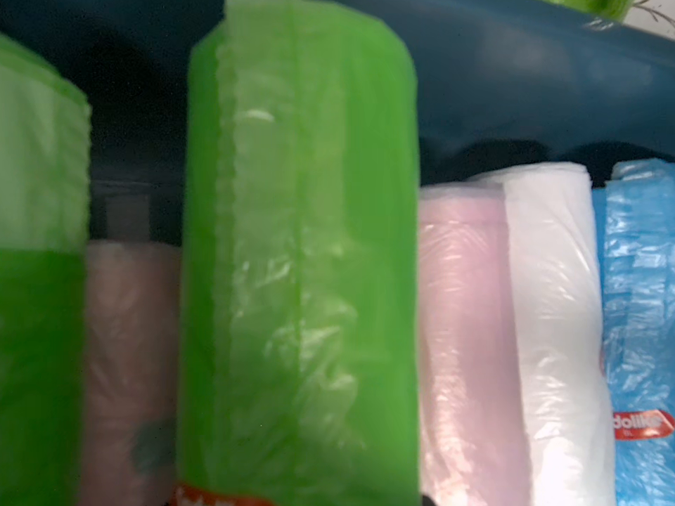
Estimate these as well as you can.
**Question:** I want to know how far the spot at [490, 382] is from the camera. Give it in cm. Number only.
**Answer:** 13.7

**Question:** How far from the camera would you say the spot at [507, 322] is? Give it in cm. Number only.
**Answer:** 14.3

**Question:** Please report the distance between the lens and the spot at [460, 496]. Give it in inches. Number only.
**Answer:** 5.1

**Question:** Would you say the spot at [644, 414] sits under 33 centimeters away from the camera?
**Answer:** Yep

